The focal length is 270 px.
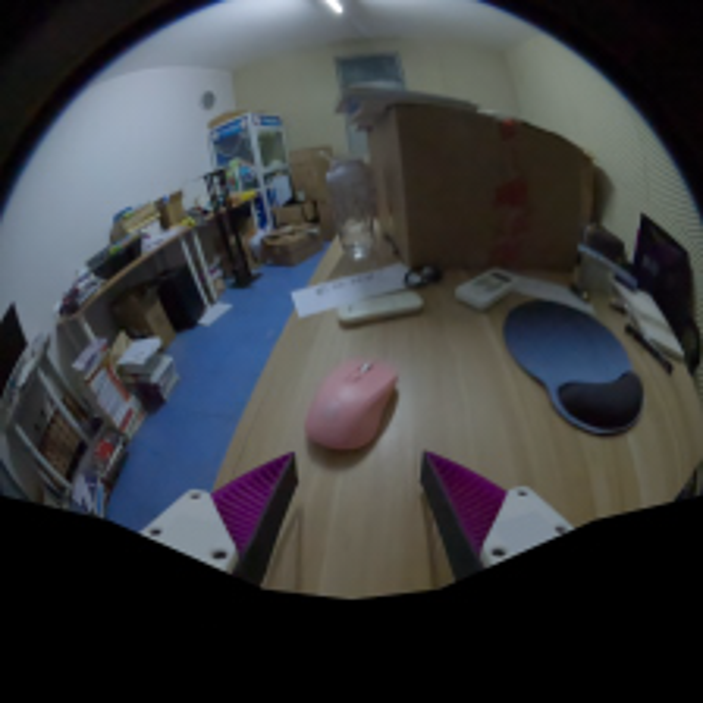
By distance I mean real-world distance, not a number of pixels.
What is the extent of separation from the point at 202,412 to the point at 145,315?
94.7cm

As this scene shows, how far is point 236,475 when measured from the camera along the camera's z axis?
0.707ft

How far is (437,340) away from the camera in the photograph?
326 millimetres

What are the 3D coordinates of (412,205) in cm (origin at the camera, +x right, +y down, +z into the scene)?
(9.9, -23.9, 39.9)

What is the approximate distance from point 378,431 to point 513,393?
0.476 ft

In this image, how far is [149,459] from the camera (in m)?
1.003

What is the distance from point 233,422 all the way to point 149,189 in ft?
7.714

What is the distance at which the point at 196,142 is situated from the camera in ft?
6.690

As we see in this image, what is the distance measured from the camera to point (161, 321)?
1.704 metres

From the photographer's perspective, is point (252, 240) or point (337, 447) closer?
point (337, 447)

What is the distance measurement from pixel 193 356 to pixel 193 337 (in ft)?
0.892

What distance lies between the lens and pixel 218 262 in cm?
247.4

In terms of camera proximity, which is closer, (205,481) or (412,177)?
(412,177)

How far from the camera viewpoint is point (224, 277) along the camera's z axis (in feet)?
8.411

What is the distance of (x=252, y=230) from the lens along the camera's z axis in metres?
2.766

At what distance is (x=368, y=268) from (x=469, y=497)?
0.472 m

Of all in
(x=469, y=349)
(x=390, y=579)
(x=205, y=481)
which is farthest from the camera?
(x=205, y=481)

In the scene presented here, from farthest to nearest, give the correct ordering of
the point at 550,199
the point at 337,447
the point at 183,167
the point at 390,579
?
the point at 183,167, the point at 550,199, the point at 337,447, the point at 390,579

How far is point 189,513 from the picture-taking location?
7.6 cm

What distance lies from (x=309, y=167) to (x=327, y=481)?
3.313 meters

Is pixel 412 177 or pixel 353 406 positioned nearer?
pixel 353 406

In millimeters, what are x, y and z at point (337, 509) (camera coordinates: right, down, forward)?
(-11, 122, 186)

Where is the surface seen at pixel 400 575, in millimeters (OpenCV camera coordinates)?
(33, 155, 138)
